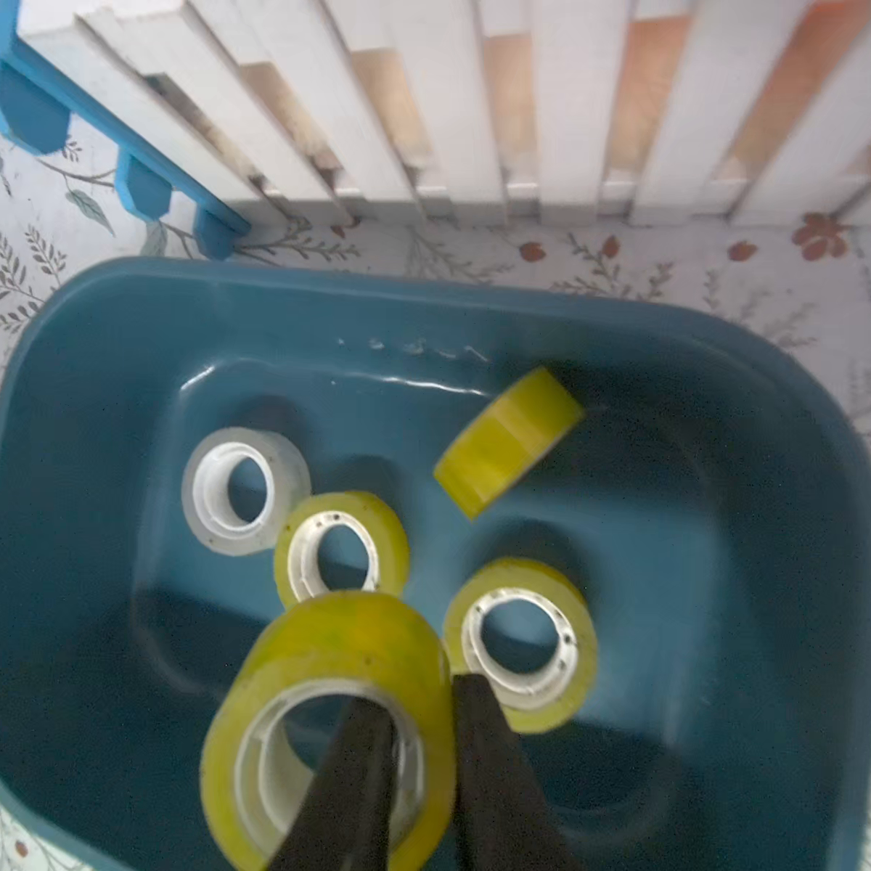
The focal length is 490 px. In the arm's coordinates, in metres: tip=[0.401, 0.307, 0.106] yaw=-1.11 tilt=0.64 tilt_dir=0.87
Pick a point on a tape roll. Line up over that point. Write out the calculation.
Tape roll: at (539, 697)
Where the gripper would land: (422, 705)
Offset right in the image ≈ 0.018 m
Offset up in the image ≈ -0.022 m
Image right, in the arm's axes = (cos(yaw), sin(yaw)) = (cos(-1.11), sin(-1.11)) = (0.445, -0.896)
Image up, in the arm's axes = (-sin(yaw), cos(yaw)) = (0.896, 0.445)
Move = offset right × image right + offset up × image up = 0.018 × (0.445, -0.896) + (-0.022) × (0.896, 0.445) = (-0.012, -0.026) m
New position = tip + move = (0.401, 0.307) + (-0.012, -0.026) = (0.389, 0.281) m
Distance to move = √((-0.012)² + (-0.026)²) = 0.029 m
Already lined up (within 0.02 m)? 0.029 ≥ 0.02, so no
